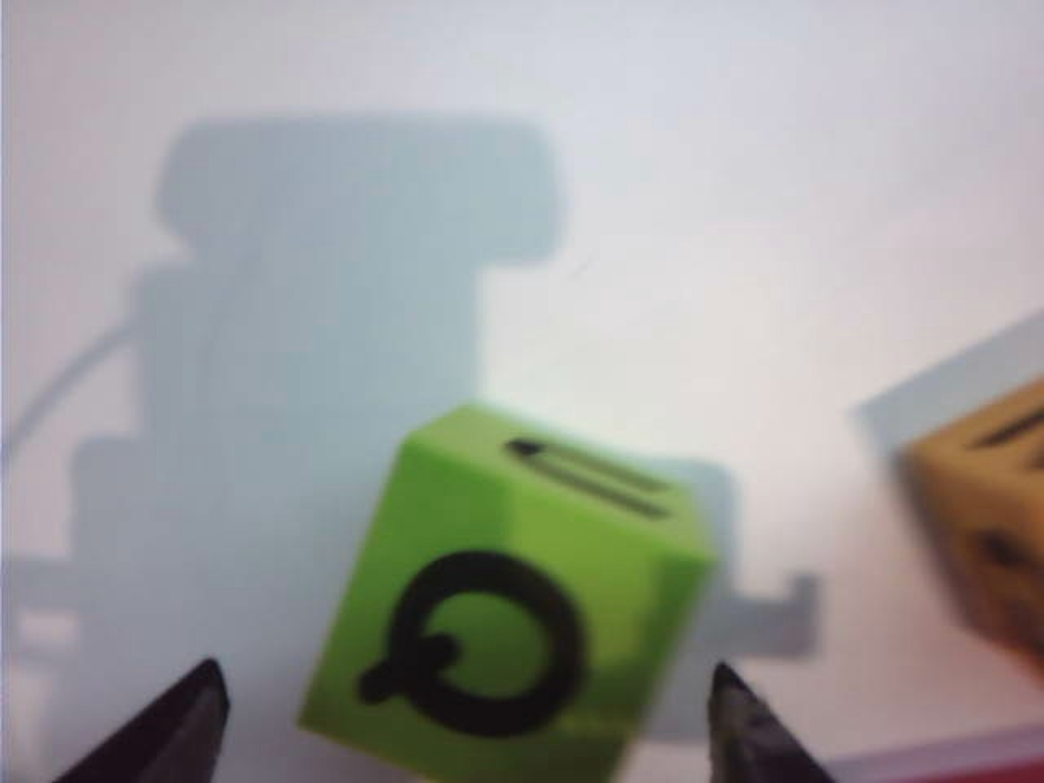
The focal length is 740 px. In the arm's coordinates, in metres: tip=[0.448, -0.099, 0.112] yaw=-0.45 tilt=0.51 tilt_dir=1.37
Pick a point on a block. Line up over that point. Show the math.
Block: at (530, 570)
Spot straight below the gripper: (493, 638)
Error right in the picture ~ 0.006 m
Error up in the picture ~ 0.011 m
Picture right, in the arm's axes = (cos(yaw), sin(yaw)) = (cos(-0.45), sin(-0.45)) = (0.900, -0.435)
Picture up, in the arm's axes = (-sin(yaw), cos(yaw)) = (0.435, 0.900)
Move = error right * picture right + error up * picture up = 0.006 * (0.900, -0.435) + 0.011 * (0.435, 0.900) = (0.010, 0.007) m
Goal = tip + move = (0.448, -0.099) + (0.010, 0.007) = (0.458, -0.092) m
Distance to move = sqrt(0.010**2 + 0.007**2) = 0.012 m
Already lined up (within 0.02 m)? 0.012 < 0.02, so yes
